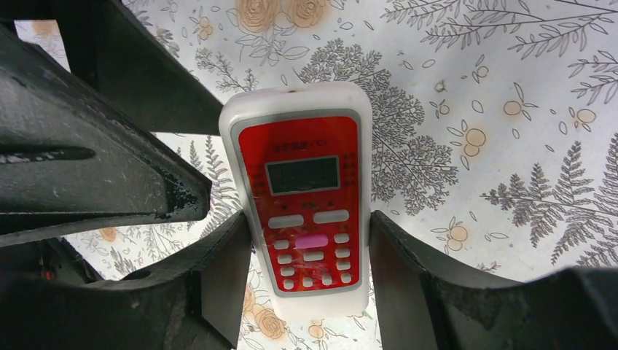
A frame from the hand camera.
Of the surface at [587, 184] and the surface at [55, 68], the one with the larger depth is the surface at [587, 184].
Of the surface at [34, 284] and the surface at [388, 156], the one with the larger depth is the surface at [388, 156].
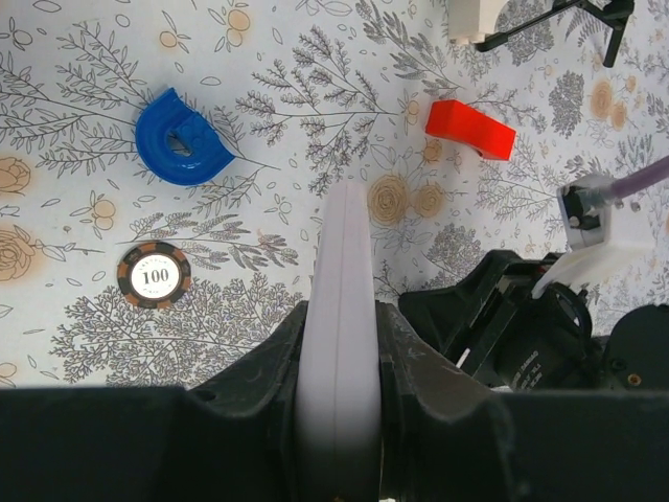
Of the surface at [467, 346] and the surface at [443, 192], the one with the larger depth is the surface at [443, 192].
Of the surface at [570, 158] and the surface at [315, 345], the one with the larger depth is the surface at [570, 158].
